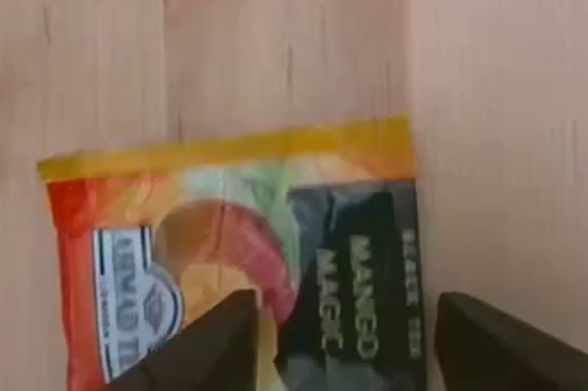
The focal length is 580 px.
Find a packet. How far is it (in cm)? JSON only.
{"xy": [270, 214], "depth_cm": 10.1}
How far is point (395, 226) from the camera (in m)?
0.097
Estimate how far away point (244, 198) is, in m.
0.101
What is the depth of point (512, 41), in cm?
9.3
